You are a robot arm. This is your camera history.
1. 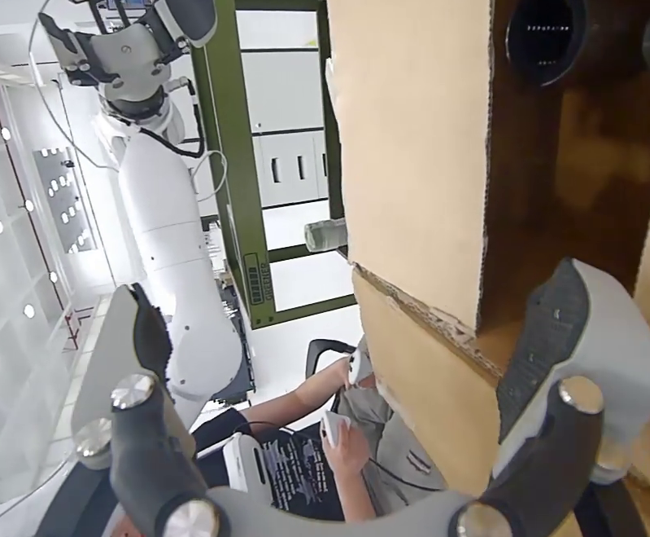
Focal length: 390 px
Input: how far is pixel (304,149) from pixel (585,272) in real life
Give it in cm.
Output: 186.2
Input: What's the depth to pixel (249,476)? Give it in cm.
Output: 75.8
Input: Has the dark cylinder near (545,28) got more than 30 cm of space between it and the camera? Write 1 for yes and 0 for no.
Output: 0
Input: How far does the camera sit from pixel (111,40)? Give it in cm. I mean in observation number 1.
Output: 35.3
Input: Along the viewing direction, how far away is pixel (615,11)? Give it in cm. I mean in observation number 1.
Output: 17.2
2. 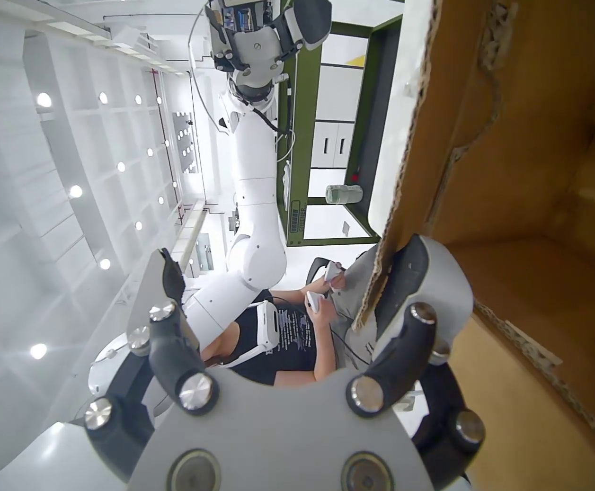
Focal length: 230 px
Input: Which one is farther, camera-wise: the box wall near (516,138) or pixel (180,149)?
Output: pixel (180,149)
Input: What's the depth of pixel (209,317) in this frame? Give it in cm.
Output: 40.1
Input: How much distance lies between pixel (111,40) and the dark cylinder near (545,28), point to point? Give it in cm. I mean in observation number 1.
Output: 36.2
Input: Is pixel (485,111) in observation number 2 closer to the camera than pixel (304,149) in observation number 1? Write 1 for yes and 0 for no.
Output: 1
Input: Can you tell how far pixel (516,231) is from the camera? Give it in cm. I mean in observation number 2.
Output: 22.7
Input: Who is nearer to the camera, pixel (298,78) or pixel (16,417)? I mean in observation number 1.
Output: pixel (298,78)
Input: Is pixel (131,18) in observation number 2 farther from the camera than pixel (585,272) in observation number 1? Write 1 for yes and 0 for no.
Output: 1
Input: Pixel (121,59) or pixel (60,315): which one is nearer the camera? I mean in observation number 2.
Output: pixel (60,315)
